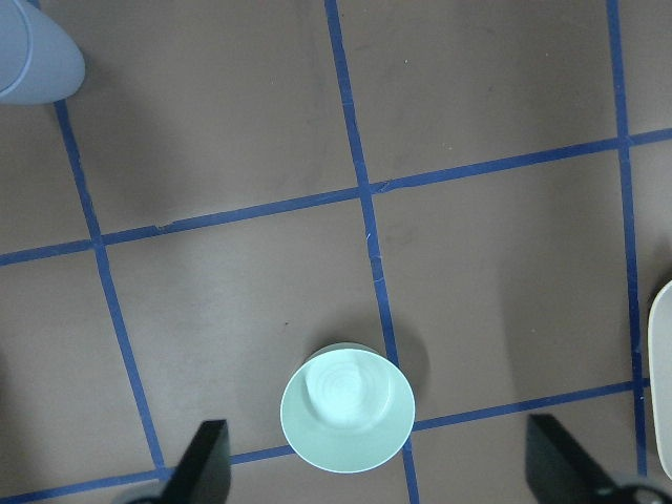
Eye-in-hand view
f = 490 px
Operator: Please report the distance between the lens and the spot at pixel (478, 469). Give it in mm.
Robot: I'd say 497 millimeters.
Operator: Please report the distance between the lens and the spot at pixel (18, 183). Give it in mm.
Robot: I'd say 425 millimeters.
Operator: Please report the distance between the lens and the spot at pixel (490, 134). Give it in mm.
Robot: I'd say 431 millimeters.
Operator: Please report the distance between the lens and the spot at pixel (594, 32). Give it in mm.
Robot: I'd say 417 millimeters.
Operator: Please report the distance between the lens and the spot at pixel (292, 160). Give it in mm.
Robot: I'd say 429 millimeters.
Operator: Please report the distance between the lens and the spot at pixel (352, 278). Give it in mm.
Robot: I'd say 453 millimeters.
Operator: dist the spot at pixel (352, 278) to the spot at pixel (490, 134), in mm?
Robot: About 180 millimeters.
